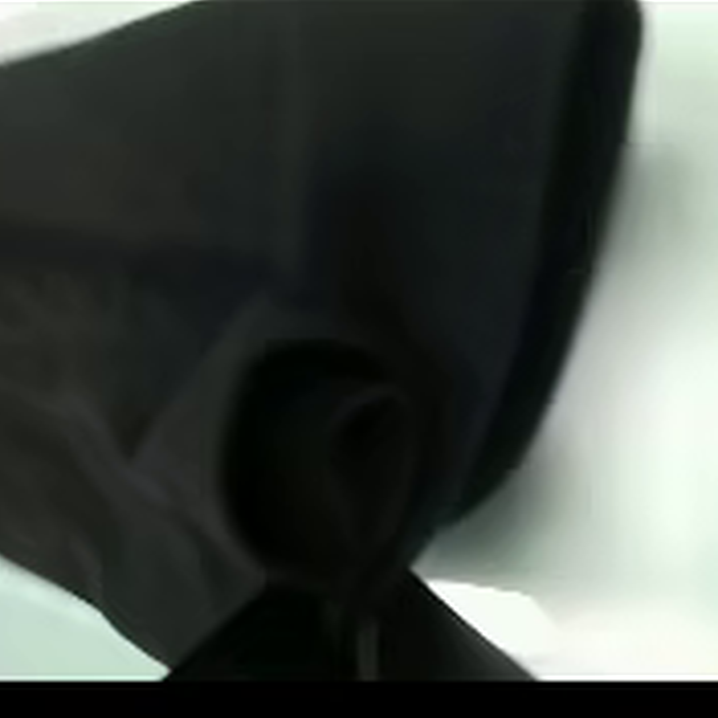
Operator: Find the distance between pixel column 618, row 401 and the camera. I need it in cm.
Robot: approx. 19.3 centimetres
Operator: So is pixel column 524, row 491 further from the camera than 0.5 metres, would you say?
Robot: no
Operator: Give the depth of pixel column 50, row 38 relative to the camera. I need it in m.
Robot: approx. 0.250 metres
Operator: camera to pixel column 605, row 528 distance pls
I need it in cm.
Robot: approx. 20.4 centimetres
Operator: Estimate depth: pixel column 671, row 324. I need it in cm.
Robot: approx. 17.8 centimetres
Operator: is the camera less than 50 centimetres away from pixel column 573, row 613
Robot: yes
